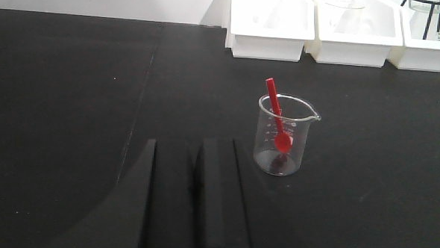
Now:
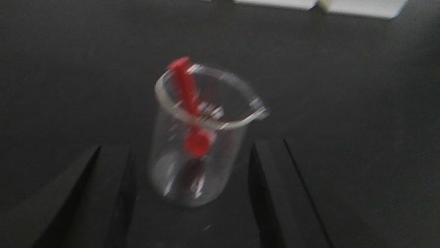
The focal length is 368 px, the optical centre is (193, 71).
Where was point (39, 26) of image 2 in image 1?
[183, 80]
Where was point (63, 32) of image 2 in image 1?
[196, 83]
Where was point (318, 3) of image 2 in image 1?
[389, 61]
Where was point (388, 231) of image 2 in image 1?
[416, 203]
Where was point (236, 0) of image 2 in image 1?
[317, 60]
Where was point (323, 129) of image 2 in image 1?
[378, 146]
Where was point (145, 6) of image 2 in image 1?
[247, 67]
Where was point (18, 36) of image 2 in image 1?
[171, 86]
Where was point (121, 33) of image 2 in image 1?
[233, 84]
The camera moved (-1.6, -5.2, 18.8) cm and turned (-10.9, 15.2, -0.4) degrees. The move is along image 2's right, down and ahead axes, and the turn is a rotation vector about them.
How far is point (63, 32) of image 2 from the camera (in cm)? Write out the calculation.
Match in image 1: (196, 83)
Lens distortion: small
Corrected for the turn = (196, 83) rotated by (10.9, -15.2, 0.4) degrees = (96, 11)
Disparity in x = 96 - 63 = 33 px
Pixels from centre = 96 - 193 = -97 px
Depth = (focal length * move right - pixels from centre * move ahead) / disparity = (368 * (-1.6) - (-97) * 18.8) / 33 = (-588.8 - (-1823.6)) / 33 = 1234.8 / 33 = 37.4 cm
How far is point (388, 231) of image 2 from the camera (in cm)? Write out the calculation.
Match in image 1: (416, 203)
Lens distortion: small
Corrected for the turn = (416, 203) rotated by (10.9, -15.2, 0.4) degrees = (291, 119)
Disparity in y = 119 - 231 = -112 px
Pixels from centre = 119 - 71 = 48 px
Depth = (focal length * move down - pixels from centre * move ahead) / disparity = (368 * (-5.2) - 48 * 18.8) / (-112) = (-1913.6 - 902.4) / (-112) = -2816 / (-112) = 25.1 cm
